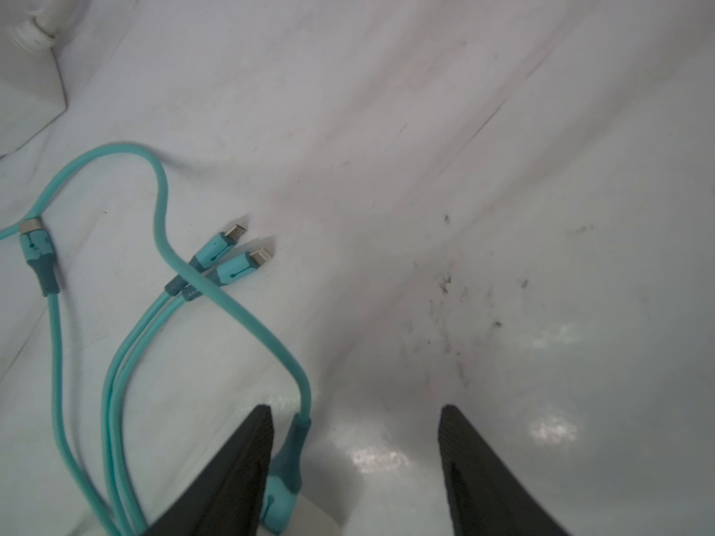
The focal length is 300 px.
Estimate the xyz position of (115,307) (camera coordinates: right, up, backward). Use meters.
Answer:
(-0.115, -0.018, -0.144)

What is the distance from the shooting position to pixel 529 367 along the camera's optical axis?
0.331ft

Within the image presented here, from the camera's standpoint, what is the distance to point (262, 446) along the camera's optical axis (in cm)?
8.9

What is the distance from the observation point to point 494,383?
0.341 feet

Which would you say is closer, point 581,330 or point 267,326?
point 581,330

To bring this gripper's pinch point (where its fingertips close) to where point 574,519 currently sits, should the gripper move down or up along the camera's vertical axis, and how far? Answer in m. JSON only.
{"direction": "down", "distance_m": 0.028}

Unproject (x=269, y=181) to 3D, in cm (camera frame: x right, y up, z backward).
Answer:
(-3.6, 3.3, -12.1)

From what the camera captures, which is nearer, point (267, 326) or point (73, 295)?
point (267, 326)

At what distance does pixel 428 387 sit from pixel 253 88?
129 millimetres

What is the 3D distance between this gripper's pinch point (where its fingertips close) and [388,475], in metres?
0.032

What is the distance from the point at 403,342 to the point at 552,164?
7.5 cm

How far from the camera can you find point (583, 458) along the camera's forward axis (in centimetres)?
9.8

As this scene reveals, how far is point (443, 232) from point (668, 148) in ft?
0.225

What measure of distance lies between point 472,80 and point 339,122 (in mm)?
48

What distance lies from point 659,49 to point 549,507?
138 millimetres

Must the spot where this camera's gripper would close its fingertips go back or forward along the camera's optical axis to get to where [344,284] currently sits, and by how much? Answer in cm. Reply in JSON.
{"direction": "forward", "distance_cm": 1.8}

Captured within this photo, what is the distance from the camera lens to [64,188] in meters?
0.149

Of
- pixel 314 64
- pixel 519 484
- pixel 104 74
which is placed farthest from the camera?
pixel 104 74

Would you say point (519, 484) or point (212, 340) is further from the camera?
point (212, 340)

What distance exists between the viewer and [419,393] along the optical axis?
110 millimetres

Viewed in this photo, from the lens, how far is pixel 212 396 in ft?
0.432

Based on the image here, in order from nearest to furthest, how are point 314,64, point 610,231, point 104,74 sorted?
point 610,231 < point 314,64 < point 104,74

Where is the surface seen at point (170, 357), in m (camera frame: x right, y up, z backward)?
(-0.084, -0.037, -0.137)

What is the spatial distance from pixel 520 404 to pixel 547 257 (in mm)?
46

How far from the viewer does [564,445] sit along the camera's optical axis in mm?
99

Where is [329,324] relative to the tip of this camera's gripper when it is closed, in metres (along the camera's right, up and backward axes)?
(-0.011, 0.027, -0.020)

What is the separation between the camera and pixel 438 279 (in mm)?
107
